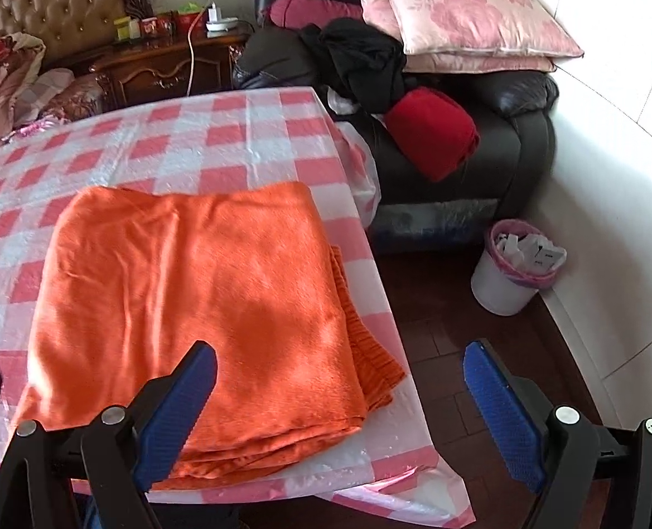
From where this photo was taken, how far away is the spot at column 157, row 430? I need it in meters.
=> Around 0.068 meters.
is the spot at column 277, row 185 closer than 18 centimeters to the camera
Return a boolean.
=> False
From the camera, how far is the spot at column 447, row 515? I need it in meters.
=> It's about 0.241 meters away.
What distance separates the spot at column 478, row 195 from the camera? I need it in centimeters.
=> About 87.6 centimeters from the camera.
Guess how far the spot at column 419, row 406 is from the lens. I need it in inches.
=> It's roughly 9.0 inches from the lens.
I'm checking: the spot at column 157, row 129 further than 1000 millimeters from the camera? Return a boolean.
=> False
